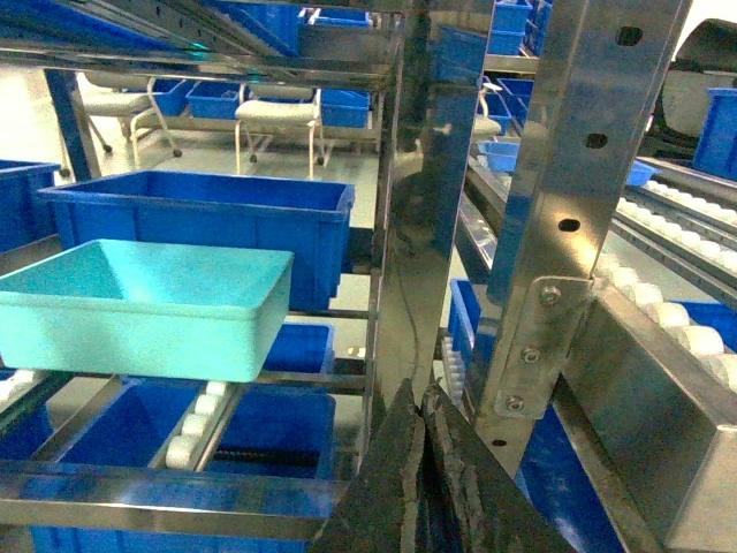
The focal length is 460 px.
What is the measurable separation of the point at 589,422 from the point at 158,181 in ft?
3.388

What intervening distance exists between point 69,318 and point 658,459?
565mm

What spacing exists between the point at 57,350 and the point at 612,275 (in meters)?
0.601

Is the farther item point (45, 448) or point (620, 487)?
point (45, 448)

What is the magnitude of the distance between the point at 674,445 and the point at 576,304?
0.111m

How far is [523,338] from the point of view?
12.52 inches

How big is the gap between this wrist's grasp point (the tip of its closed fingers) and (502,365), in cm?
24.7

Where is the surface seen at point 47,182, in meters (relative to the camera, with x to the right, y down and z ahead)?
(-0.730, -0.234, 1.019)

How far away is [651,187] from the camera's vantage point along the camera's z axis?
0.854 meters

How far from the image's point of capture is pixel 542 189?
0.261 metres

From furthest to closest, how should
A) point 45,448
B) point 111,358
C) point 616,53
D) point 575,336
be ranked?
point 45,448, point 111,358, point 575,336, point 616,53

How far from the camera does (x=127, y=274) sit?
0.730m

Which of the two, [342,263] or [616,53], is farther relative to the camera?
[342,263]

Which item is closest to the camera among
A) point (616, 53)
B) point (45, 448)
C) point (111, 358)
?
point (616, 53)

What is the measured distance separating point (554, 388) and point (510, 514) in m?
0.319

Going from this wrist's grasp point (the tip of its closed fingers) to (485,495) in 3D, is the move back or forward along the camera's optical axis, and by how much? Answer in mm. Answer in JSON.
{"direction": "back", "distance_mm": 34}

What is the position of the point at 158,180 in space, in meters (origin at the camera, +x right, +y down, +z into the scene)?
(-0.500, -0.245, 1.049)

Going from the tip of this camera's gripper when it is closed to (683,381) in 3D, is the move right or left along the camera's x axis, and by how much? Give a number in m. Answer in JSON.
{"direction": "right", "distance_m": 0.129}

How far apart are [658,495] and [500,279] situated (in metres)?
0.153

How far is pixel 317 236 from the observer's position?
747 millimetres

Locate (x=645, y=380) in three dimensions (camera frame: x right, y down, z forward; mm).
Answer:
(135, 47, 236)

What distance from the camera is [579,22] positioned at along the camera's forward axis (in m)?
0.218

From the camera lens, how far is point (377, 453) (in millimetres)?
75

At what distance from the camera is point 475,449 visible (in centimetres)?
7.7

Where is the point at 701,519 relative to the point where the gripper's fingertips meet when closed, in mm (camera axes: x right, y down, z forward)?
(128, 75, 98)

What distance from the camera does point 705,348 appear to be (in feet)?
0.999

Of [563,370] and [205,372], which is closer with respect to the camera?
[563,370]
